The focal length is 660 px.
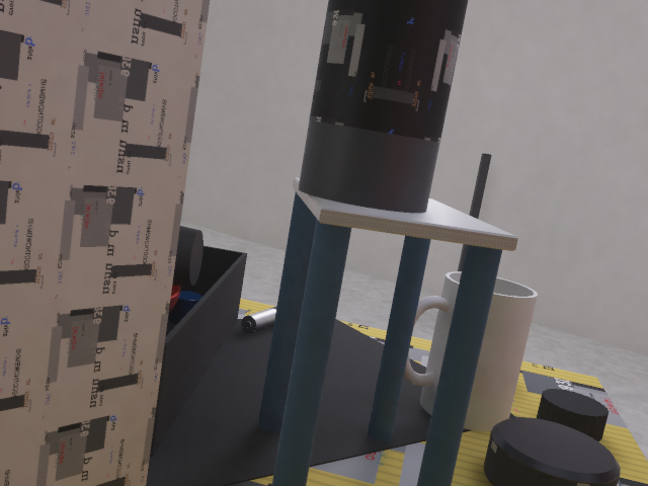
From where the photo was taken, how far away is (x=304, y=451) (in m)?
0.35

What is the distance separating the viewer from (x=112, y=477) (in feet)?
1.00

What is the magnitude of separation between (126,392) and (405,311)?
0.23 m

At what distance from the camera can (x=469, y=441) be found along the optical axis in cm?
51.2

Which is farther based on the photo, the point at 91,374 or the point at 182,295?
the point at 182,295

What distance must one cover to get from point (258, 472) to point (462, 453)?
0.16 meters

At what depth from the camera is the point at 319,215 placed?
321 mm

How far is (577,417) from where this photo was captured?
21.48 inches

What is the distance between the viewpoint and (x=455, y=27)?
1.146 feet

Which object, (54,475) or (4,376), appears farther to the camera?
(54,475)

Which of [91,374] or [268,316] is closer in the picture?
[91,374]

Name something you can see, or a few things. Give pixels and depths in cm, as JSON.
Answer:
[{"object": "cap", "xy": [573, 411], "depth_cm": 54.7}, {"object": "can", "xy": [547, 456], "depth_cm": 42.9}, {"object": "battery", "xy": [259, 320], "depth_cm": 67.5}]

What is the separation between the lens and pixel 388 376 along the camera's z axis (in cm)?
47.7

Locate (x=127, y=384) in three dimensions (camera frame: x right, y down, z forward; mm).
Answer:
(-89, 64, 298)

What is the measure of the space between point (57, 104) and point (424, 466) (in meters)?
0.27

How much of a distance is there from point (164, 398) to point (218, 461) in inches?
2.07

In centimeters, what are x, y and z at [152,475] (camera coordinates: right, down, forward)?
(-10.2, 13.8, 39.1)

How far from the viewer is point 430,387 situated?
550 mm
